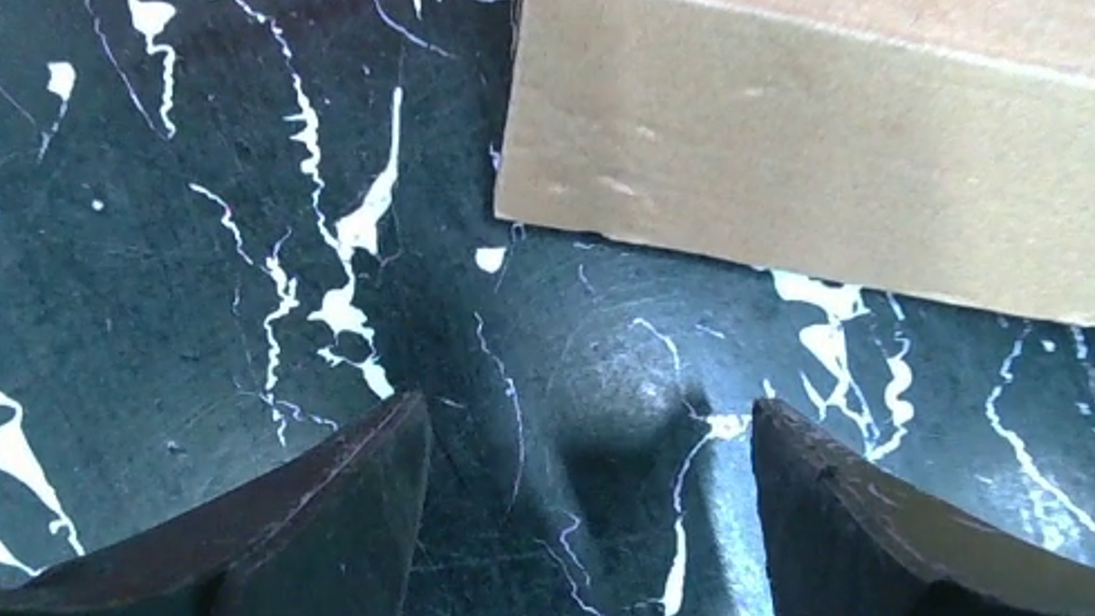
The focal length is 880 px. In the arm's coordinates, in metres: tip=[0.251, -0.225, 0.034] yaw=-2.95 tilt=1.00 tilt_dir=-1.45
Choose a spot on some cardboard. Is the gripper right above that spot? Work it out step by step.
Cardboard: pixel (914, 28)
Spot straight below the gripper: (572, 419)
Offset right in the picture ≈ 0.047 m
Offset up in the picture ≈ 0.060 m
Picture right, in the arm's axes = (cos(yaw), sin(yaw)) = (cos(-2.95), sin(-2.95)) = (-0.982, -0.190)
Picture up, in the arm's axes = (-sin(yaw), cos(yaw)) = (0.190, -0.982)
Move = offset right * picture right + offset up * picture up = 0.047 * (-0.982, -0.190) + 0.060 * (0.190, -0.982) = (-0.035, -0.068) m
New position = tip + move = (0.251, -0.225) + (-0.035, -0.068) = (0.216, -0.293) m
Distance to move = sqrt((-0.035)^2 + (-0.068)^2) = 0.076 m
Lined up (within 0.02 m)? 0.076 >= 0.02, so no
